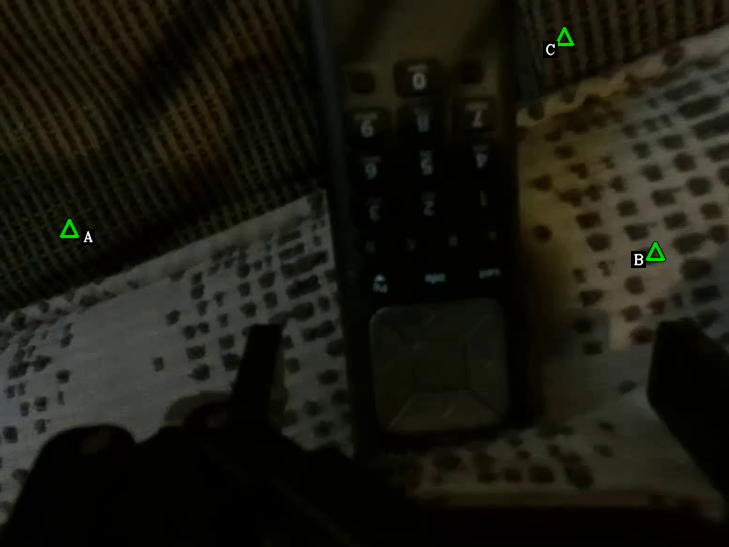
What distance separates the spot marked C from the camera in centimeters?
21.1 centimeters
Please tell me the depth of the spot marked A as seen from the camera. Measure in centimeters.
25.0 centimeters
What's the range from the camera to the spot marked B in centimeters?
18.1 centimeters
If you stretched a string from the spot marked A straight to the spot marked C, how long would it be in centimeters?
18.2 centimeters
